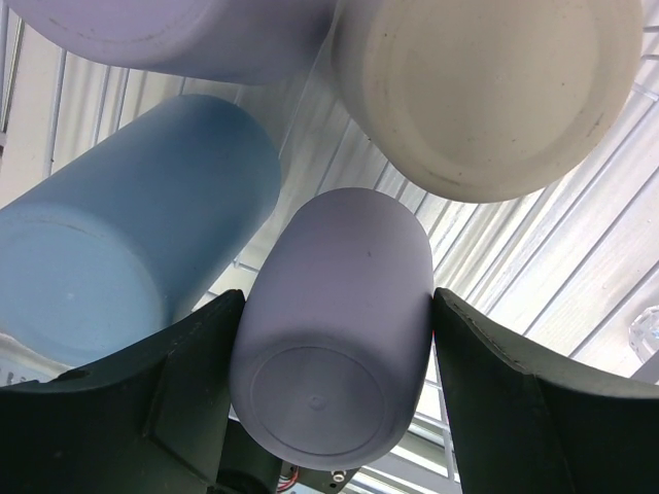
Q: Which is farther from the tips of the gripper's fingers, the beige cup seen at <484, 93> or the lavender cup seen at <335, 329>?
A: the beige cup
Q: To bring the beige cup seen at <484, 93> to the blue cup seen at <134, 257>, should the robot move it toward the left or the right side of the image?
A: left
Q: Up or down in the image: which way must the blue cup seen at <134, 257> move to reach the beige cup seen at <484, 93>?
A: up
